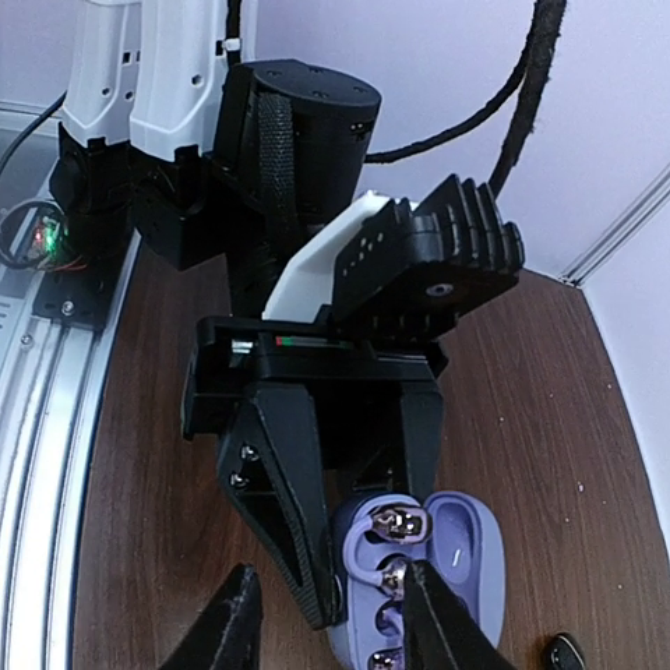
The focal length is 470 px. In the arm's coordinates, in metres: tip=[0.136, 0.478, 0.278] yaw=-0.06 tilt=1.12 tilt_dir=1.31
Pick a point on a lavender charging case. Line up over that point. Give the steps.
Lavender charging case: at (465, 547)
Spot straight below the gripper: (192, 624)
Error right in the image ≈ 0.049 m
Error up in the image ≈ 0.014 m
Image right, in the arm's axes = (cos(yaw), sin(yaw)) = (cos(-0.06), sin(-0.06)) = (0.998, -0.060)
Image up, in the arm's axes = (-sin(yaw), cos(yaw)) = (0.060, 0.998)
Move = error right × image right + error up × image up = 0.049 × (0.998, -0.060) + 0.014 × (0.060, 0.998) = (0.050, 0.011) m
Goal = tip + move = (0.136, 0.478) + (0.050, 0.011) = (0.186, 0.489) m
Distance to move = √(0.050² + 0.011²) = 0.051 m
Lined up to begin with (within 0.02 m)? 0.051 ≥ 0.02, so no
